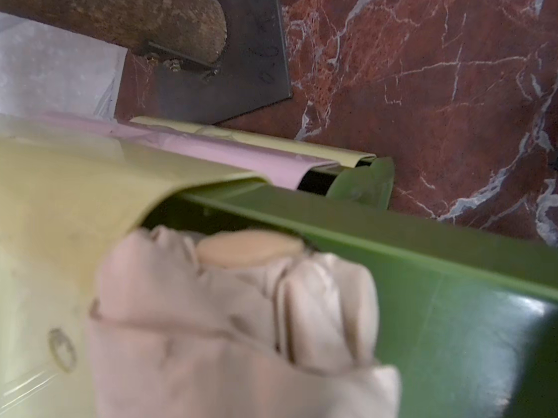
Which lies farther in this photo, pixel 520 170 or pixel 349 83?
pixel 349 83

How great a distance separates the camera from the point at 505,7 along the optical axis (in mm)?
212

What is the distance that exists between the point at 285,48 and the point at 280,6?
0.094ft

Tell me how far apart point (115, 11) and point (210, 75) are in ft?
0.362

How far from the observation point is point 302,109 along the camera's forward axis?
10.73 inches

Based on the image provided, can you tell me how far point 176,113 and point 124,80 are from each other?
0.089 metres

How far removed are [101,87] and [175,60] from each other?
187mm

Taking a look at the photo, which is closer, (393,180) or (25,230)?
(25,230)

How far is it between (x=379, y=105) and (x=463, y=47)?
5.2cm

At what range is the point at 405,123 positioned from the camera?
9.50 inches

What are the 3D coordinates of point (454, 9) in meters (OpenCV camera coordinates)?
(0.101, -0.108, 0.223)

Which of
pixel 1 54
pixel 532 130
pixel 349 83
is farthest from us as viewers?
pixel 1 54

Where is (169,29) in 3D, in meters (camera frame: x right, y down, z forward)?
(-0.078, -0.116, 0.237)

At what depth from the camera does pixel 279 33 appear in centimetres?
27.0

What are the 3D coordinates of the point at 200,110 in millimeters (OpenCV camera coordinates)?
(-75, -85, 314)

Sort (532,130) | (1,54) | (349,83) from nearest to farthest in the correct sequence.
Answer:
(532,130) → (349,83) → (1,54)

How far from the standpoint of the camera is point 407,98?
239mm

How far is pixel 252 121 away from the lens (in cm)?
29.5

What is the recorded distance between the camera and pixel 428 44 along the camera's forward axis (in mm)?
230

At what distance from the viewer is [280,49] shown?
27.1 centimetres

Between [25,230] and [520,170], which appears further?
[520,170]

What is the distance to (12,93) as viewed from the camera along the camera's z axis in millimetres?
316

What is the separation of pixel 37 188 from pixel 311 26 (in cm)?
23.8
